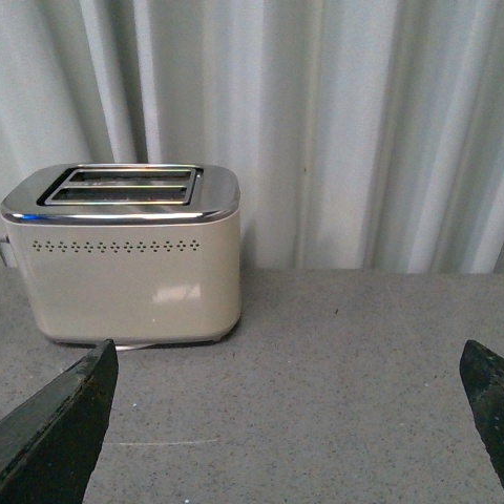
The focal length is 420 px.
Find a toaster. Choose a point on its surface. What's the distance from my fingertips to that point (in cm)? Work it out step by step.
Where the fingertips would meet: at (279, 351), depth ≈ 10.0 cm
Toaster: at (125, 249), depth ≈ 42.5 cm
Ahead = object depth - fingertip depth = 42.5 - 10.0 = 32.5 cm
Right of the fingertips ≈ -13.1 cm
Down from the fingertips ≈ -3.1 cm
Straight-line distance = √(ahead² + right² + down²) = √(32.5² + (-13.1)² + (-3.1)²) = 35.2 cm
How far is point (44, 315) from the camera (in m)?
0.476
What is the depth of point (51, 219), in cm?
40.9
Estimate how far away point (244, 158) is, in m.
0.612
